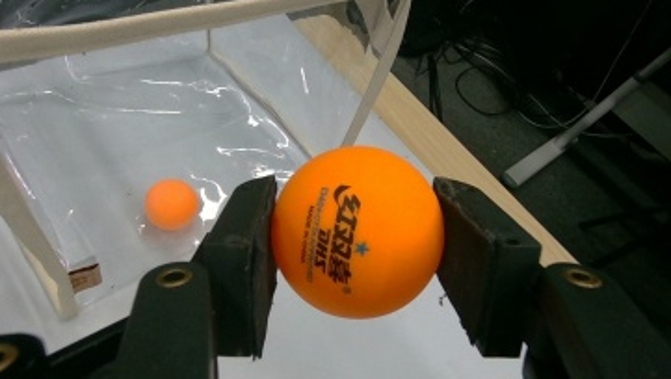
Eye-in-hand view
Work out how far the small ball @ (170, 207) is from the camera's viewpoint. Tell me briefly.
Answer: Depth: 11.6in.
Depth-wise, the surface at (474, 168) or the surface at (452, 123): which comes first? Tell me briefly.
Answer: The surface at (474, 168), by the look of it.
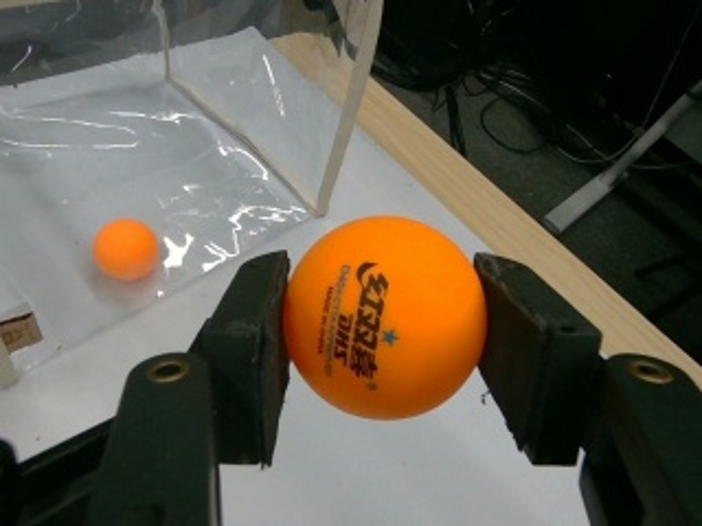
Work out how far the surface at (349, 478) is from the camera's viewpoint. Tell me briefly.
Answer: Depth: 11.4in.
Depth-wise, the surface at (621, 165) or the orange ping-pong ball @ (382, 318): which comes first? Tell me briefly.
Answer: The orange ping-pong ball @ (382, 318), by the look of it.
